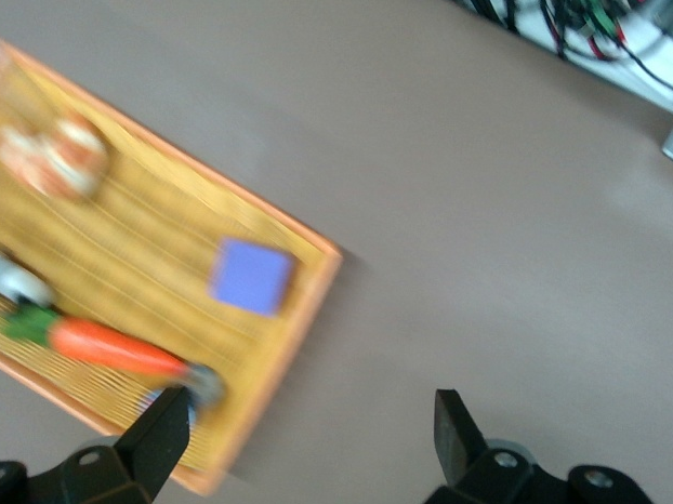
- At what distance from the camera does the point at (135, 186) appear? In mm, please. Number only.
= 468
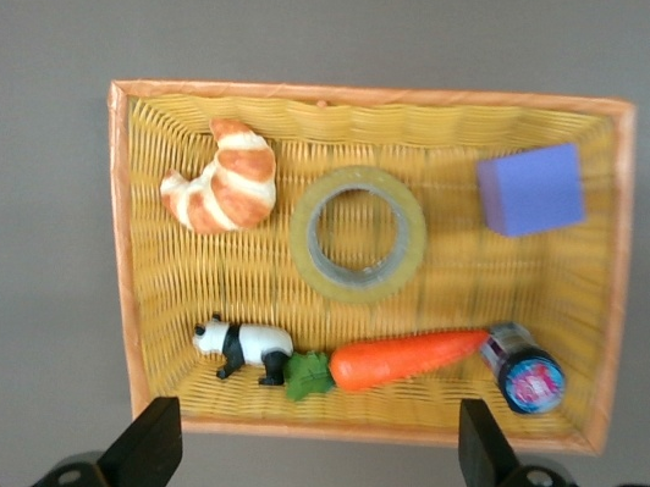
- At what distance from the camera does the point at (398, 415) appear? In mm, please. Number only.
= 406
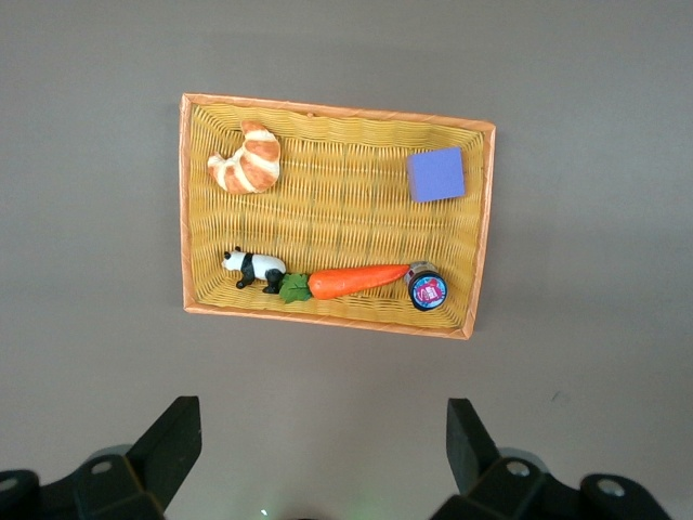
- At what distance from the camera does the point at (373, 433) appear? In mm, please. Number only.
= 668
